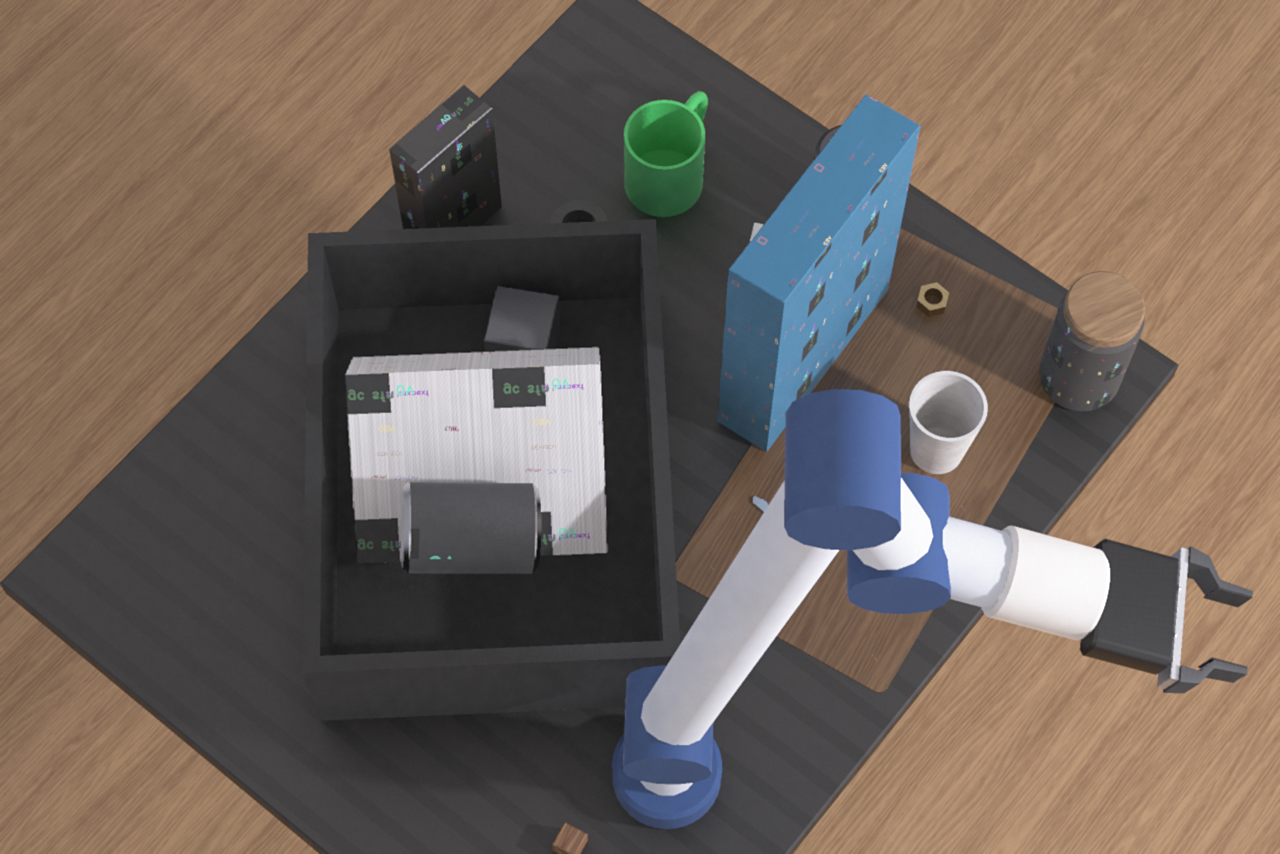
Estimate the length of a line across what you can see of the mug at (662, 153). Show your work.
True size ≈ 10.6 cm
Edges: (659, 216), (666, 100)
Apparent size = √((666 - 659)² + (216 - 100)²) = 116 px
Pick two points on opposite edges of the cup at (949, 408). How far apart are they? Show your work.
True size ≈ 9.0 cm
Edges: (949, 371), (949, 471)
Apparent size = 471 - 371 = 100 px
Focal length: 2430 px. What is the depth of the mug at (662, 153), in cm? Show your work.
Distance from the camera = focal length · true size / apparent size = 2430 · 10.6 / 116 = 222.1 cm
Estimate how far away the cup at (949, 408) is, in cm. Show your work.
Distance from the camera = focal length · true size / apparent size = 2430 · 9.0 / 100 = 218.7 cm
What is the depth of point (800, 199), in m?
1.925
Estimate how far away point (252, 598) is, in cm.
207.9
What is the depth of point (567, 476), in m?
2.018
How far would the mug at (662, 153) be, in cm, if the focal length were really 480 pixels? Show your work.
Distance from the camera = focal length · true size / apparent size = 480 · 10.6 / 116 = 43.9 cm
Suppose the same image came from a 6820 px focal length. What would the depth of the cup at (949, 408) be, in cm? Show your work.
Distance from the camera = focal length · true size / apparent size = 6820 · 9.0 / 100 = 613.8 cm
